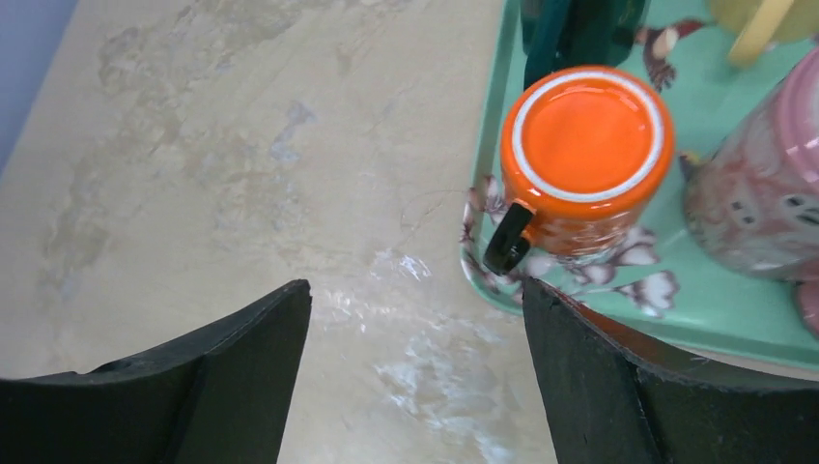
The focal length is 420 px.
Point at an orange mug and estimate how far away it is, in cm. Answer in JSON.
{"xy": [587, 137], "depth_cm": 20.5}
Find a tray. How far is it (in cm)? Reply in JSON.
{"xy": [712, 309], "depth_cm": 24.6}
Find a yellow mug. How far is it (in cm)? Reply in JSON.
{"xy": [766, 21], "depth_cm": 22.6}
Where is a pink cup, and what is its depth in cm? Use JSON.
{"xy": [751, 192], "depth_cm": 18.6}
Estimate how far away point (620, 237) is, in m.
0.252
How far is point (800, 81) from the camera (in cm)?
15.9
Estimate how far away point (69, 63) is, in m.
0.474
